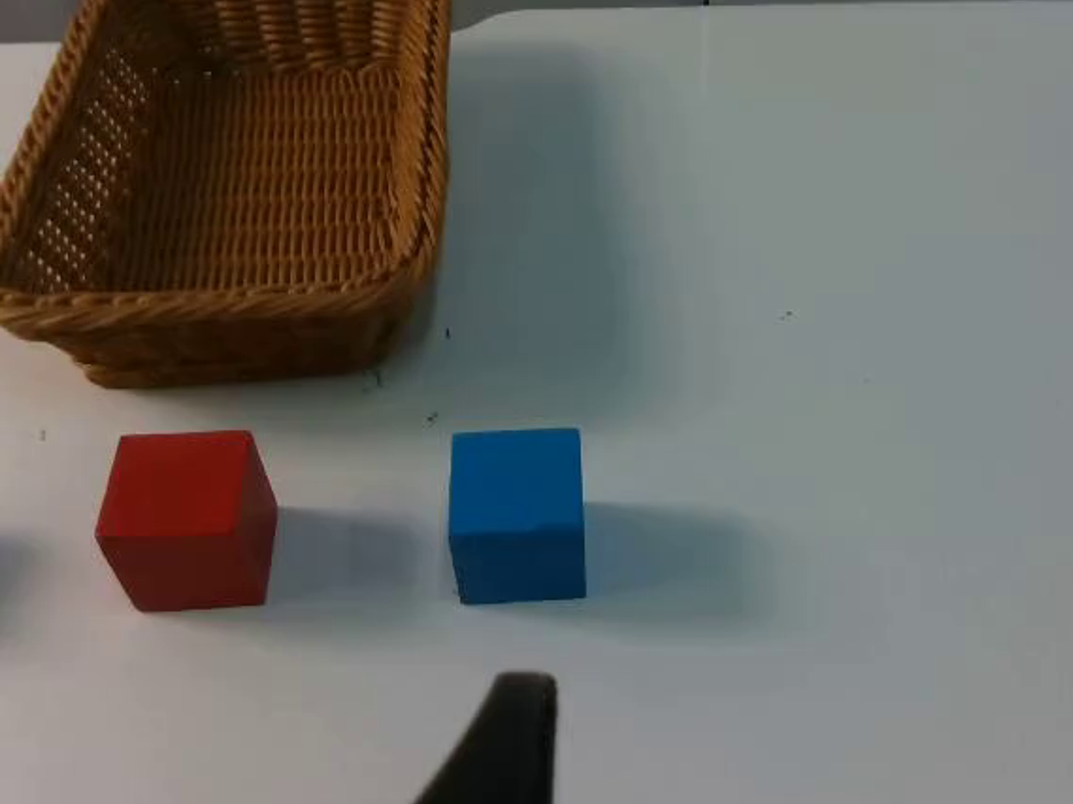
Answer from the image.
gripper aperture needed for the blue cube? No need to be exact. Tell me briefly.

0.05m

